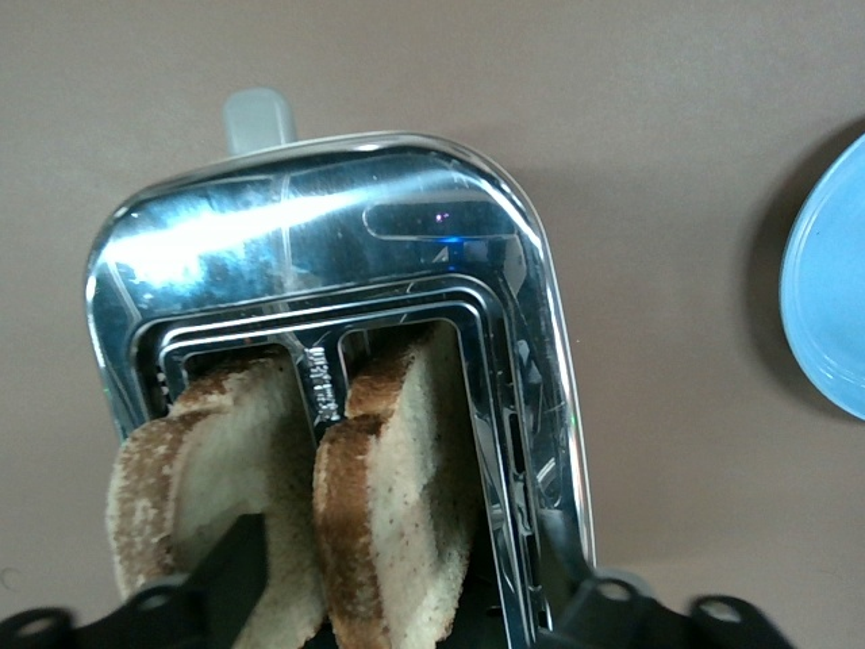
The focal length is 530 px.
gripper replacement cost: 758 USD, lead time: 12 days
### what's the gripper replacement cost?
758 USD

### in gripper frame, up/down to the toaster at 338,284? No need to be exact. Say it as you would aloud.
up: eight centimetres

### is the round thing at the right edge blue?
Yes, light blue

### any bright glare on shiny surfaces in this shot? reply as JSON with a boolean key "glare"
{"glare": true}

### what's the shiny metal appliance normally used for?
Toasting bread

